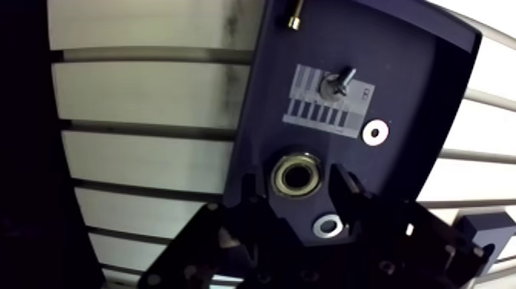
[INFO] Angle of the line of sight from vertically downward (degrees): 26
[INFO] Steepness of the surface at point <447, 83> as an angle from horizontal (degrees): 68
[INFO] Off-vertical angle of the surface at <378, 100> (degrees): 90
